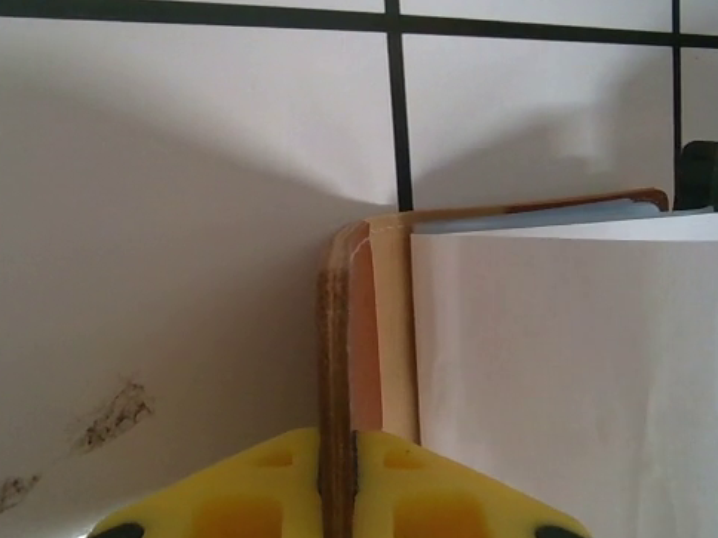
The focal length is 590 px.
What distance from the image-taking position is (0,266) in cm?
9.1

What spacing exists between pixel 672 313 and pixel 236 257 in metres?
0.080

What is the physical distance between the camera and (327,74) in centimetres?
11.6

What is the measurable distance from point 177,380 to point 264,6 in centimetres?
7.2

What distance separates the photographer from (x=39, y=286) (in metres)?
0.094

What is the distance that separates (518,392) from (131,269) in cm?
7.6

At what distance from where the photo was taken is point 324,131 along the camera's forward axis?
11.8 cm

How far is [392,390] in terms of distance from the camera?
0.411ft

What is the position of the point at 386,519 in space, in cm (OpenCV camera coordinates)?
(0.3, 2.8, 6.7)

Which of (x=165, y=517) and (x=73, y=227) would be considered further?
(x=73, y=227)

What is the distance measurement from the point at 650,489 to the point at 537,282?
0.144 ft

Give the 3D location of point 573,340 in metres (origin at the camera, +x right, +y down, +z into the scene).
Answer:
(0.039, 0.013, 0.110)

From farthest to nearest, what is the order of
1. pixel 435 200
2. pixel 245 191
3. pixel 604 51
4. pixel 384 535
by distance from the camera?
pixel 604 51, pixel 435 200, pixel 245 191, pixel 384 535

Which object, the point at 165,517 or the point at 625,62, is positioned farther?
the point at 625,62

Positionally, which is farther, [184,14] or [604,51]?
[604,51]

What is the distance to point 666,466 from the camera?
112 mm

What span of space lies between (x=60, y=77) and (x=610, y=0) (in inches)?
5.46

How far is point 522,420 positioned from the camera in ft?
0.379

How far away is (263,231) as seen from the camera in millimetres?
113

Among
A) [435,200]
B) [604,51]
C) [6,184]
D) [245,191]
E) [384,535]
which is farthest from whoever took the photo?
[604,51]

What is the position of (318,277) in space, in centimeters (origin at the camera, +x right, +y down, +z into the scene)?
(-0.8, 0.2, 12.0)

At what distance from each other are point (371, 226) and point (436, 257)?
1.5 centimetres

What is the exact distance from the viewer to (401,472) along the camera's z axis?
7.8cm
